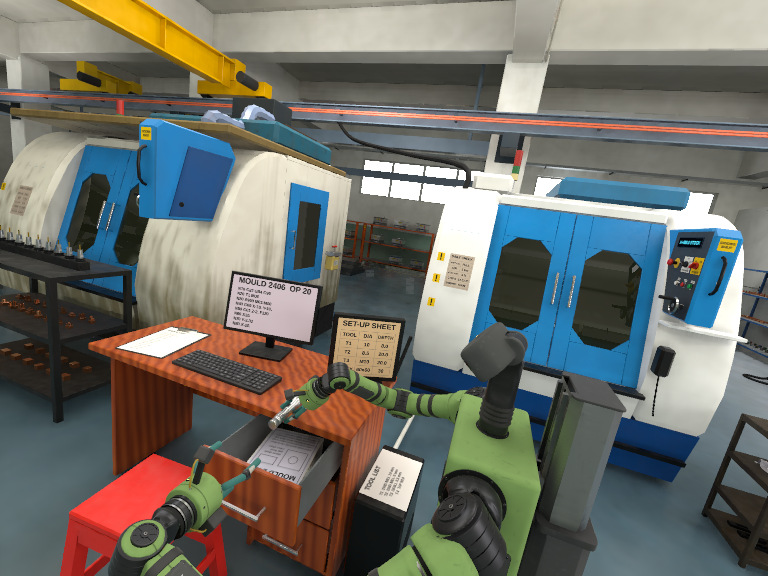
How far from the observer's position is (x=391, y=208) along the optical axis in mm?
10186

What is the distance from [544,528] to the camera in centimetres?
63.5

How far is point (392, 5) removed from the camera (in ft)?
14.513

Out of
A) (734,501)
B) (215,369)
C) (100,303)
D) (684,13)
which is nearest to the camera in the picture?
(215,369)

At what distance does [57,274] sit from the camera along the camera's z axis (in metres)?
1.801

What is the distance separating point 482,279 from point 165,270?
2.146 meters

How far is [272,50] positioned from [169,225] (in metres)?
4.284

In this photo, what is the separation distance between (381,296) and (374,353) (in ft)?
15.683

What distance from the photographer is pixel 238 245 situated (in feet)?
7.393

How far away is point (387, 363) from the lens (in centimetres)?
143.2

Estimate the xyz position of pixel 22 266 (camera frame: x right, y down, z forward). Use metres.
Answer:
(-1.999, -0.119, 1.849)

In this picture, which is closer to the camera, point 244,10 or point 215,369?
point 215,369

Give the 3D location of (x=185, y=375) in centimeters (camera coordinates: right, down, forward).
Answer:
(-76.7, 33.8, 129.1)

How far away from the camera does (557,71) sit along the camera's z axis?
5.467m

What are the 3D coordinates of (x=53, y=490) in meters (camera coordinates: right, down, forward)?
(-1.483, 0.909, 1.500)

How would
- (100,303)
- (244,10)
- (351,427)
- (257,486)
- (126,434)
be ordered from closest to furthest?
(257,486) → (351,427) → (126,434) → (100,303) → (244,10)

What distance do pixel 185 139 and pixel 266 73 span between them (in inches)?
235.49

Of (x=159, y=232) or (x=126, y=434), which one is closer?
(x=126, y=434)

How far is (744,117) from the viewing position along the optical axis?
526.9cm

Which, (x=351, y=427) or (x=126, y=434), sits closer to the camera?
(x=351, y=427)

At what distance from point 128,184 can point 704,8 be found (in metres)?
5.718

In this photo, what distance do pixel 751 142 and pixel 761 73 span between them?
2.908 meters

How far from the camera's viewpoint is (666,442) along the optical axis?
2049 mm
